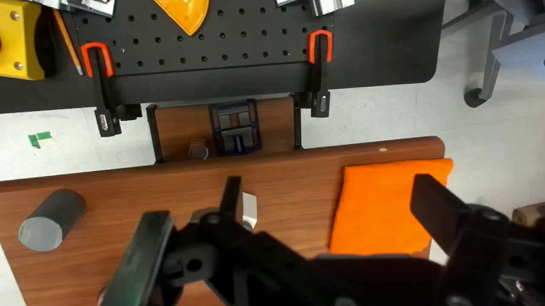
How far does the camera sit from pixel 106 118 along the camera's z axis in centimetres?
35.7

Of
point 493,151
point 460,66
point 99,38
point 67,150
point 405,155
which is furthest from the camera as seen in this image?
point 493,151

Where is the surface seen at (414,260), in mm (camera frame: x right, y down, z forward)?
(43, 33, 96)

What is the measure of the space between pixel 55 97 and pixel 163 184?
0.552 feet

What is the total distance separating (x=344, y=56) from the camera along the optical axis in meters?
0.414

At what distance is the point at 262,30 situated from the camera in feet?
1.252

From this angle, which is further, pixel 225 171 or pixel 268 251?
pixel 225 171

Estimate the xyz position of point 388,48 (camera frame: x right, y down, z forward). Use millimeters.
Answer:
(156, -142, 418)

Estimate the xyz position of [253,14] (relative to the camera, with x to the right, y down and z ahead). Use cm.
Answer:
(-2.3, -16.7, 37.3)

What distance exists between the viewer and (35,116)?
99.1 cm

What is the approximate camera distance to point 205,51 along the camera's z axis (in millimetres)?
381

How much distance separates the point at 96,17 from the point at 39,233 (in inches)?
9.53

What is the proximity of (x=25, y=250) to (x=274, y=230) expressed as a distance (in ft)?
1.038

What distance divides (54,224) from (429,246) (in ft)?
1.675

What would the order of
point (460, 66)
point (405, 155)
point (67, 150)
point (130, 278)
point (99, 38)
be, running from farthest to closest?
point (460, 66)
point (67, 150)
point (405, 155)
point (99, 38)
point (130, 278)

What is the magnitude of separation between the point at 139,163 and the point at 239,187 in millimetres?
1060

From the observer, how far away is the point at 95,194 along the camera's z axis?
383mm

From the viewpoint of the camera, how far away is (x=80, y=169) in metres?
1.073

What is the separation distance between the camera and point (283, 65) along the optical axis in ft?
1.342

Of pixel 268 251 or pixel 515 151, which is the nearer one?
pixel 268 251

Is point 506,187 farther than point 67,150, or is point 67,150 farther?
point 506,187

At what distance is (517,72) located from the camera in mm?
1258

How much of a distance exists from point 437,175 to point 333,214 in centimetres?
15.3
